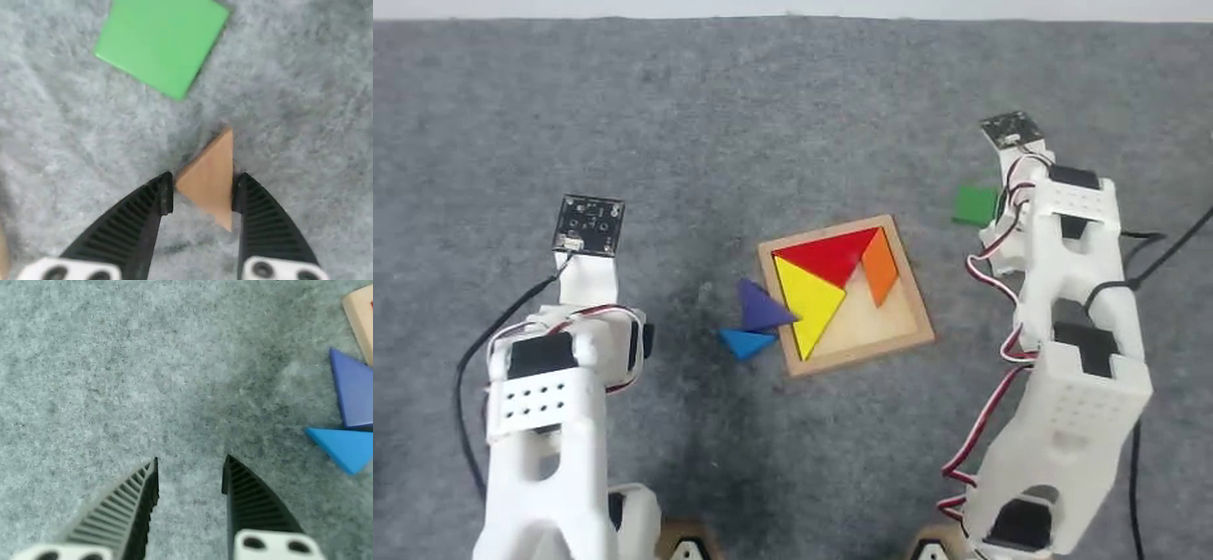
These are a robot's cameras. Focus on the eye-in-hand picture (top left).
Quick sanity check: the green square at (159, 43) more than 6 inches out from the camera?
no
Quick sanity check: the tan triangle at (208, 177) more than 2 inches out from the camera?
yes
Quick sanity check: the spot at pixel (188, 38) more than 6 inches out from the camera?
no
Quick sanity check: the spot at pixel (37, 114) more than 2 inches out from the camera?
yes
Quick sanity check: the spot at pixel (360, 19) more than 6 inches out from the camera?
no
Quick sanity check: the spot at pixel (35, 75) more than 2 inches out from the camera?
yes
